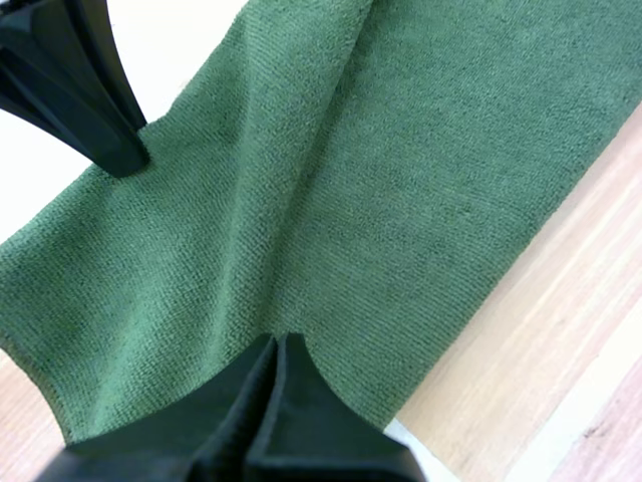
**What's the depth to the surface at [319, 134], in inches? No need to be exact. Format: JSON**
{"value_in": 7}

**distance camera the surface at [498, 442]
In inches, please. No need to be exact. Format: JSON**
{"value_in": 6}

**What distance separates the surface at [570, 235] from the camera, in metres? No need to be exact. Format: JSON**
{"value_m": 0.17}

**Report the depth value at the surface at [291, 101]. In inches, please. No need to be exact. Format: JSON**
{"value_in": 7}

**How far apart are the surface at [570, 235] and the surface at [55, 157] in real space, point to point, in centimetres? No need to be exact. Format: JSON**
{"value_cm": 28}

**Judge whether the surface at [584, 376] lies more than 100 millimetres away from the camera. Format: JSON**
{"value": true}

